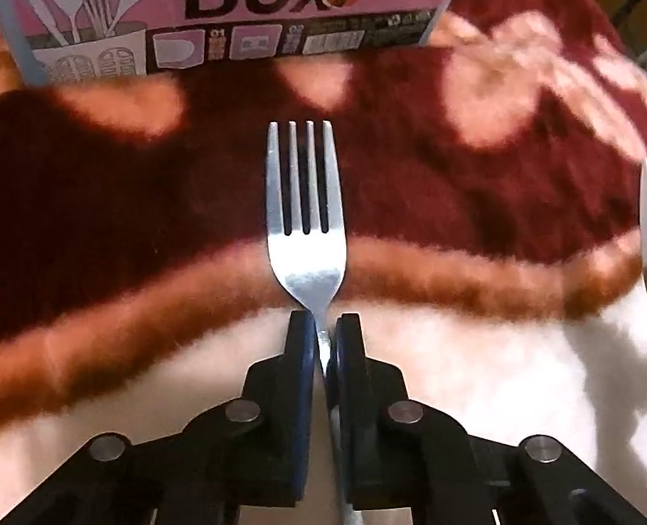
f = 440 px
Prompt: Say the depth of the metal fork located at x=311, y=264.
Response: Close to 12.9 cm.

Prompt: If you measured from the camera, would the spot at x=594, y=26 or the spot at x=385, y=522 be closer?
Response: The spot at x=385, y=522 is closer to the camera.

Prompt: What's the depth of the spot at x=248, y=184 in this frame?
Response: About 13.4 cm from the camera.

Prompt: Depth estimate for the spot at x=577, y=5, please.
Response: Approximately 24.4 cm.

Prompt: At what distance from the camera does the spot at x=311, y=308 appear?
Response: 12.6 cm, roughly.

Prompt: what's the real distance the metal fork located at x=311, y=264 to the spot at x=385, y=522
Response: Roughly 8.1 cm.

